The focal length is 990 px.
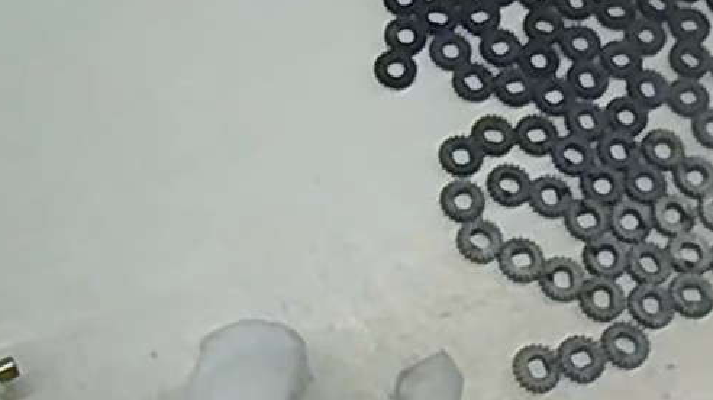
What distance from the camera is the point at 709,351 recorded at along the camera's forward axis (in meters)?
0.227

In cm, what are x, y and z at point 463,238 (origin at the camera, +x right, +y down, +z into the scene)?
(2.5, 0.9, 23.3)

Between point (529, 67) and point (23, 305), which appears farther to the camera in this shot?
point (529, 67)

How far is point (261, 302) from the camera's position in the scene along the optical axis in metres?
0.224

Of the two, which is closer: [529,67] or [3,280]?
[3,280]

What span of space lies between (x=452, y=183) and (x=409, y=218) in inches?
0.54

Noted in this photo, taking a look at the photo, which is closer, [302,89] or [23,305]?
[23,305]

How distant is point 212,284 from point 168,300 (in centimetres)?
1.0

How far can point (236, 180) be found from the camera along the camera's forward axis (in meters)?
0.234

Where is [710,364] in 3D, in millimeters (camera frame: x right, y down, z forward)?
(80, 37, 226)

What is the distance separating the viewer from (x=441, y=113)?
0.246 m

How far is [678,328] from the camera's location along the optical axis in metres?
0.228

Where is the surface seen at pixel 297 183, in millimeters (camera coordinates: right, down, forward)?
(-14, -4, 235)

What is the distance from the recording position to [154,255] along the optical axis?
0.742 ft

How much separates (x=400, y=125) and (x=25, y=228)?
0.303ft

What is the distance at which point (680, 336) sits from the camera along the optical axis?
228 mm

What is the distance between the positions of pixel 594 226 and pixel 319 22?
0.085 metres

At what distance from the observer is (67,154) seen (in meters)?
0.234

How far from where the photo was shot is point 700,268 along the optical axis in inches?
9.23

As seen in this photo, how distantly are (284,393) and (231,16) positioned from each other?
110 mm

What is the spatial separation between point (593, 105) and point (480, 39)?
0.108ft
